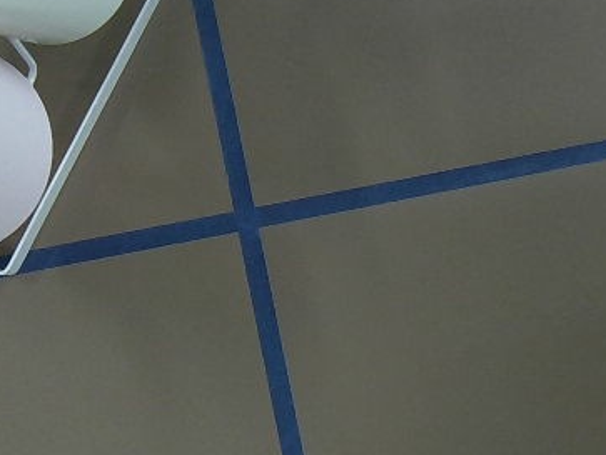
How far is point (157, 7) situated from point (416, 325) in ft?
0.643

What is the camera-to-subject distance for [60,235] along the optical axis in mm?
364

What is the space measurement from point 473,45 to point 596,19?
6.4cm

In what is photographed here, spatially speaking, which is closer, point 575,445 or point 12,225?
point 12,225

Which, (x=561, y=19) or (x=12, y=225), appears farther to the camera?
(x=561, y=19)

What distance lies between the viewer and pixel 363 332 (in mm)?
369

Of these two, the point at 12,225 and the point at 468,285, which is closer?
the point at 12,225

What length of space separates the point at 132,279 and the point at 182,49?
0.368 feet

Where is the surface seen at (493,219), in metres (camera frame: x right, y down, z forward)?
(0.092, -0.004, 0.377)

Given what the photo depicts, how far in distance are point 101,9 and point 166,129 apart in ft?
0.312

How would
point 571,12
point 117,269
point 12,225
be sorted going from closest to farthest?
point 12,225
point 117,269
point 571,12

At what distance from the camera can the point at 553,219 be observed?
379 mm

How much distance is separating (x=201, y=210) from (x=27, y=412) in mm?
123

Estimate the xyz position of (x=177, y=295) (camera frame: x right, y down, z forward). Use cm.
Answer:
(-5.9, 3.2, 36.5)

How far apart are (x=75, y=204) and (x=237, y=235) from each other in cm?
7.7

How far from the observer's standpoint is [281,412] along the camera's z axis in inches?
14.32

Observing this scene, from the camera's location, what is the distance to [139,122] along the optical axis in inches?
14.58

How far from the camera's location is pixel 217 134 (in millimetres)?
372

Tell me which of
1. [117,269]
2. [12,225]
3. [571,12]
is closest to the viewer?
[12,225]

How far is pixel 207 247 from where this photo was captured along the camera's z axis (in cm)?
36.8

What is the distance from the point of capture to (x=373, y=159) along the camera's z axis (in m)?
0.376

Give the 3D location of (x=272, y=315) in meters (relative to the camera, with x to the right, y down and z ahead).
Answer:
(-0.014, 0.042, 0.367)

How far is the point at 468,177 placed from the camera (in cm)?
37.8
